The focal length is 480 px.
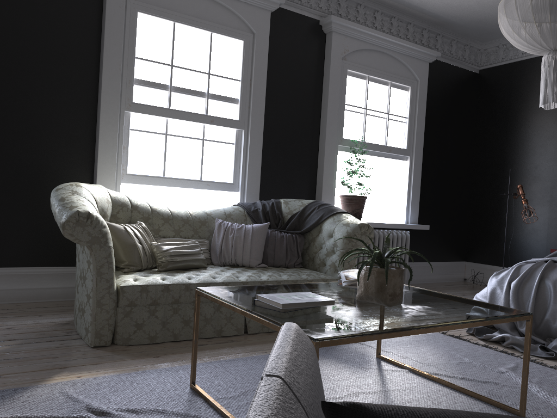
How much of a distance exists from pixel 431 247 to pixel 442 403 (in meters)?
5.19

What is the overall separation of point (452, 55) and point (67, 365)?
23.1 feet

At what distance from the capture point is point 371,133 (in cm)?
667

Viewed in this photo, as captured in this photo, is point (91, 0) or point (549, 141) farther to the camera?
point (549, 141)

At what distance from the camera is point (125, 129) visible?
4.89m

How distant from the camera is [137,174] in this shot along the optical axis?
4.98m

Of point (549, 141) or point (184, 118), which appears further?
point (549, 141)

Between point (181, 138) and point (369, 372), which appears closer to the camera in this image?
point (369, 372)

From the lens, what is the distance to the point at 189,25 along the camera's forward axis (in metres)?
5.14

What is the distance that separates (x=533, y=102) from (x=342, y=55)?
3.16m

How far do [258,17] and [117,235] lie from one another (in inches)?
124

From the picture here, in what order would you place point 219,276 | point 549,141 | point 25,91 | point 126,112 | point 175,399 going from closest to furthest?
point 175,399
point 219,276
point 25,91
point 126,112
point 549,141

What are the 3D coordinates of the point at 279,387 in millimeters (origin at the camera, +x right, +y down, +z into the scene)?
(1, 220, 630)

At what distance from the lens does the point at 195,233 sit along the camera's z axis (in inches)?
183

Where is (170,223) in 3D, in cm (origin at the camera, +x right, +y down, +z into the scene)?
(-102, 5, 454)

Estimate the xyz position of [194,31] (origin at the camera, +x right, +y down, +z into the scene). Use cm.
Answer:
(-91, -202, 520)

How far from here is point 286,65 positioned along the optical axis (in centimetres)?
595

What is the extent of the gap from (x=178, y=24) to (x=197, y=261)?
261cm

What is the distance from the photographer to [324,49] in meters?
6.26

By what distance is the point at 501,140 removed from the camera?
7634mm

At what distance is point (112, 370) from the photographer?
288 centimetres

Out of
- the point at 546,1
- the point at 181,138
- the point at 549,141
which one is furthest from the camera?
the point at 549,141

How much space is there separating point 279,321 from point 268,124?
165 inches
